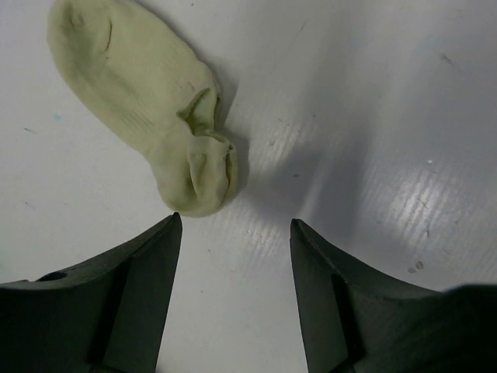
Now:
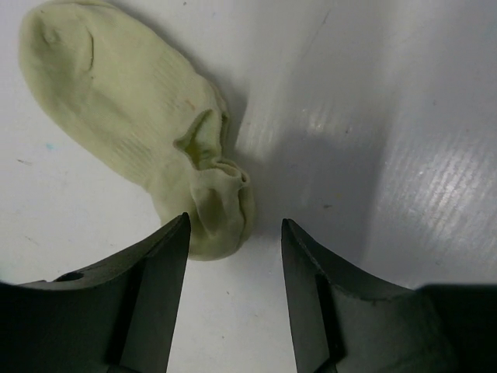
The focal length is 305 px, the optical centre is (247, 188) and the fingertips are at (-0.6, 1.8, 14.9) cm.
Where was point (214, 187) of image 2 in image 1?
[206, 152]
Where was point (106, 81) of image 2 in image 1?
[119, 61]
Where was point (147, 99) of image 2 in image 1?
[153, 80]
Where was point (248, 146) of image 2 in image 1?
[236, 123]
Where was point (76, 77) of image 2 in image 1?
[93, 56]
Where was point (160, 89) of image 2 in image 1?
[166, 72]
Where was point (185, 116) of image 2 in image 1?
[186, 95]
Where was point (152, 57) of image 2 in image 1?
[162, 44]
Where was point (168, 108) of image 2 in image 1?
[171, 87]
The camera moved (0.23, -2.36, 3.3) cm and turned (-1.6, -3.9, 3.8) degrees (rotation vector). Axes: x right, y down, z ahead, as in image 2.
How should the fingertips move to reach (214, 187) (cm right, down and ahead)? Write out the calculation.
Match in image 1: (206, 152)
Lens distortion: small
With the camera's turn undone = (206, 152) rotated by (1.6, 3.9, -3.8) degrees = (224, 146)
Parallax in y = 146 - 187 = -41 px
Pixels from centre = 146 - 188 = -42 px
Depth = (focal length · move down - pixels from centre · move ahead) / parallax = (305 · (-2.36) - (-42) · 3.3) / (-41) = (-719.8 - (-138.6)) / (-41) = -581.2 / (-41) = 14.2 cm
Right of the camera = (x - centre x) · depth / focal length = (214 - 247) · 14.2 / 305 = -1.5 cm
Down from the camera = (y - centre y) · depth / focal length = (187 - 188) · 14.2 / 305 = 0.0 cm
From the fingertips = (right, down, depth) - fingertips = (-1.5, 0.0, 14.2) - (-0.6, 1.8, 14.9) = (-0.9, -1.8, -0.7) cm
If I closed now, would that point be between the fingertips? maybe
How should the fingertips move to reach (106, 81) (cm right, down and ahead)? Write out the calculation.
Match in image 1: (119, 61)
Lens distortion: small
With the camera's turn undone = (119, 61) rotated by (1.6, 3.9, -3.8) degrees = (133, 62)
Parallax in x = 133 - 106 = 27 px
Pixels from centre = 133 - 247 = -114 px
Depth = (focal length · move right - pixels from centre · move ahead) / parallax = (305 · 0.23 - (-114) · 3.3) / 27 = (70.15 - (-376.2)) / 27 = 446.35 / 27 = 16.5 cm
Right of the camera = (x - centre x) · depth / focal length = (106 - 247) · 16.5 / 305 = -7.6 cm
Down from the camera = (y - centre y) · depth / focal length = (81 - 188) · 16.5 / 305 = -5.8 cm
From the fingertips = (right, down, depth) - fingertips = (-7.6, -5.8, 16.5) - (-0.6, 1.8, 14.9) = (-7.0, -7.6, 1.6) cm
If I closed now, would that point be between the fingertips? no
